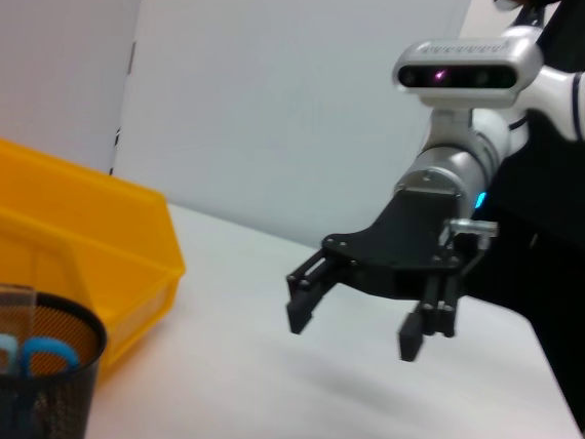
please estimate depth for the surface at 511,21 210.0 cm
Would the surface at 352,126 be more than 40 cm from the camera in this shot? yes
Which is farther away in this picture, the surface at 315,389 or the surface at 113,125? the surface at 113,125
Camera distance of the surface at 403,163? 81.9 cm
What's the range from the camera to the surface at 259,220? 86.0 cm
